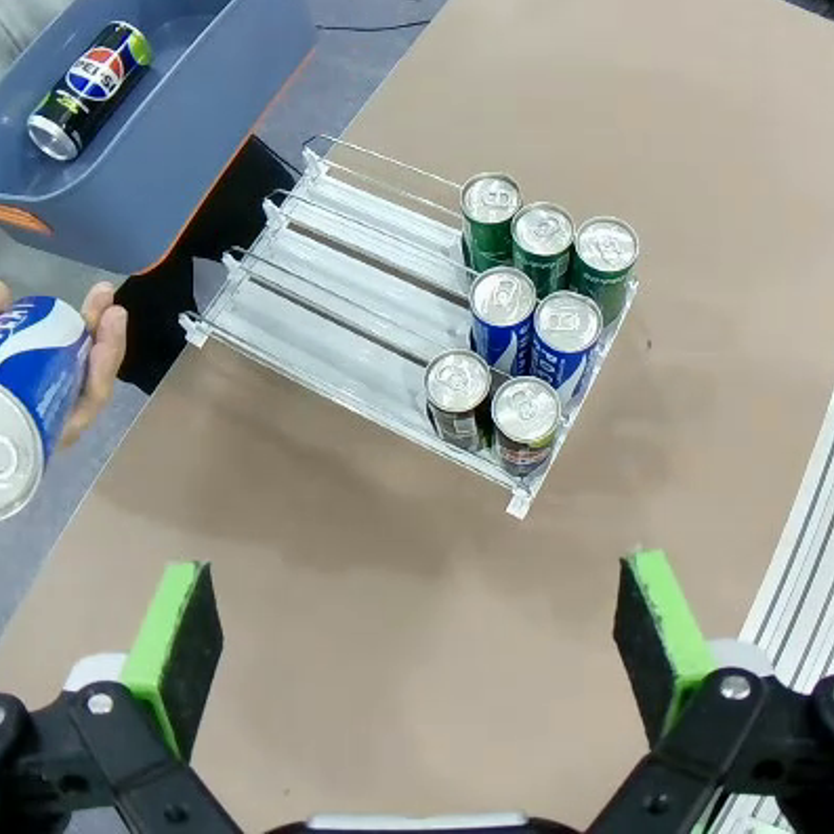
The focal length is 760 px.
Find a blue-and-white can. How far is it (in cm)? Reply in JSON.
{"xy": [503, 299], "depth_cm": 57.6}
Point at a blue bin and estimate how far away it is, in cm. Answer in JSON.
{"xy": [232, 36], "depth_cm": 51.5}
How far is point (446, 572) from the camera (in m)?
0.63
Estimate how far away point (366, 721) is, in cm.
58.3
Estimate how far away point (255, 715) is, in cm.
59.1
